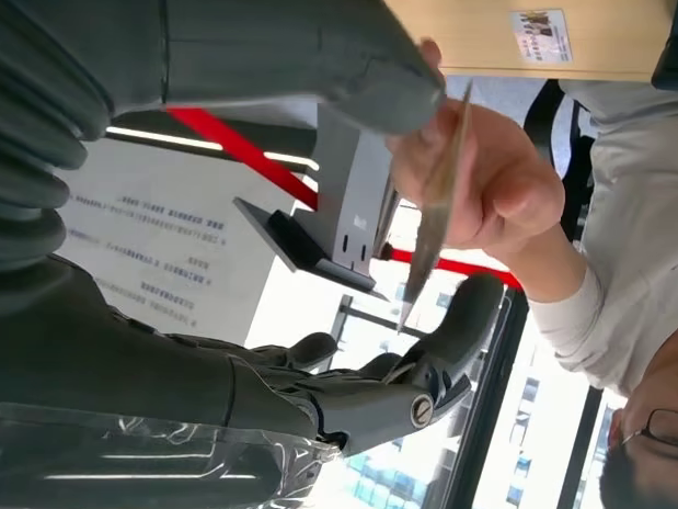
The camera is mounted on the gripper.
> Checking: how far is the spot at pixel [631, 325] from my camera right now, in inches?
Approximately 24.2 inches
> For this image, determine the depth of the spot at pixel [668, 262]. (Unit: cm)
Approximately 58.6 centimeters
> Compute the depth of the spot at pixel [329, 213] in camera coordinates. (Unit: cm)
Approximately 119.5 centimeters
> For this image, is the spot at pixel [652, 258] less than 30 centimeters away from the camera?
Nope
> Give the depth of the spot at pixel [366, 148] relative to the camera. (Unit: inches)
Approximately 48.7 inches
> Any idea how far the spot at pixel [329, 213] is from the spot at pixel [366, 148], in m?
Approximately 0.203 meters
